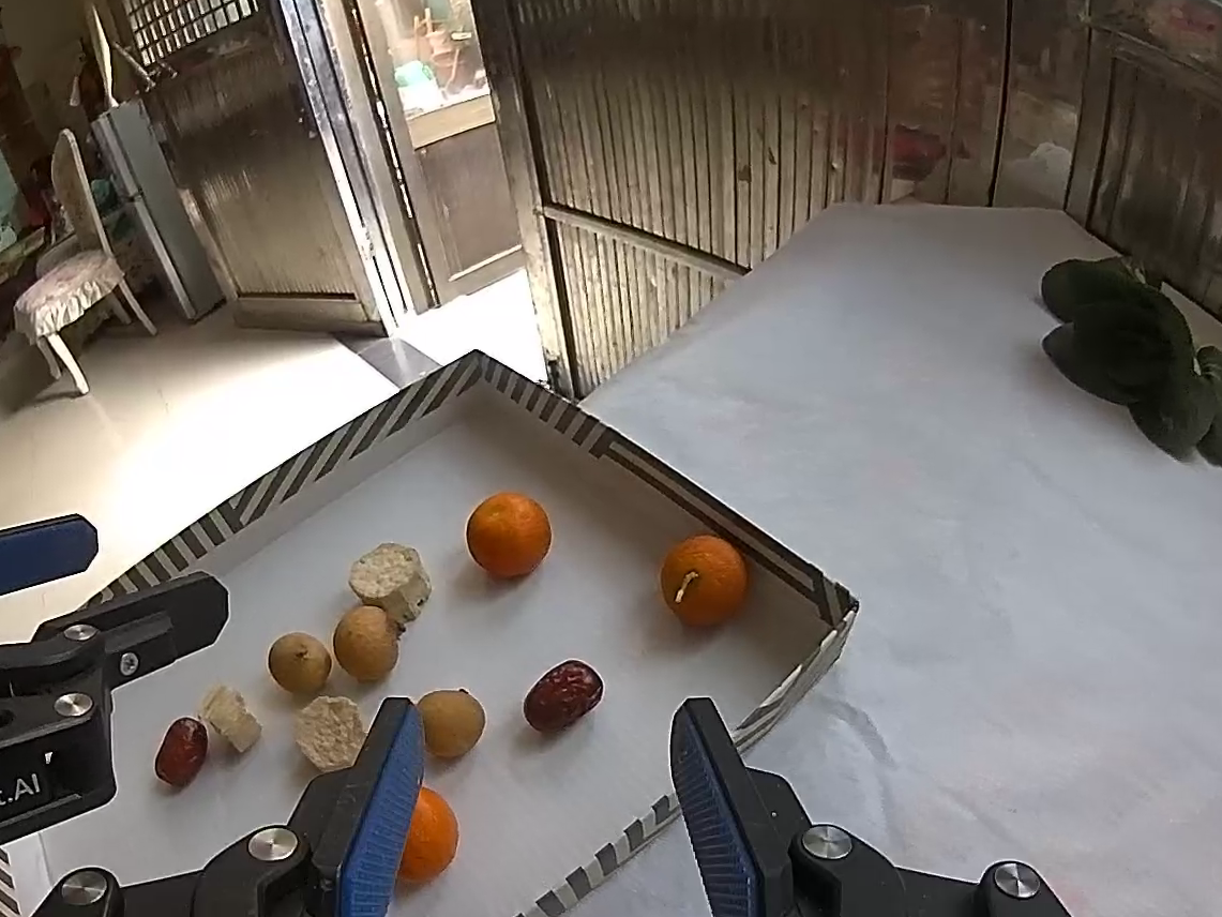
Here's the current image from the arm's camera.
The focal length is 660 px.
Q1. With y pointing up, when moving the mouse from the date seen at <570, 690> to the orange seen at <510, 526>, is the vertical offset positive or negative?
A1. positive

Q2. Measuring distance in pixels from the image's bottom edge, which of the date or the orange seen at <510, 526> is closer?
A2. the date

